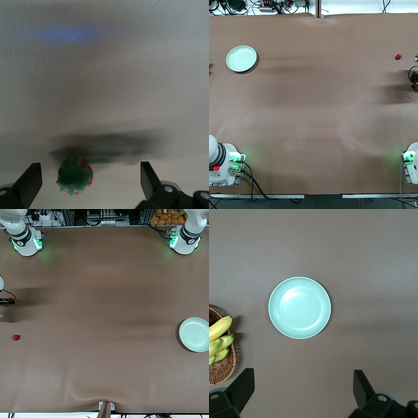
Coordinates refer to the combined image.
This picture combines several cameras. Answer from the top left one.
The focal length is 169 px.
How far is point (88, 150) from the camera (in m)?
0.157
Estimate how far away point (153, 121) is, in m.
0.141
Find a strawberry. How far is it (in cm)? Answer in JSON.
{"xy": [74, 175], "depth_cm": 14.6}
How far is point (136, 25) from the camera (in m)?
0.102
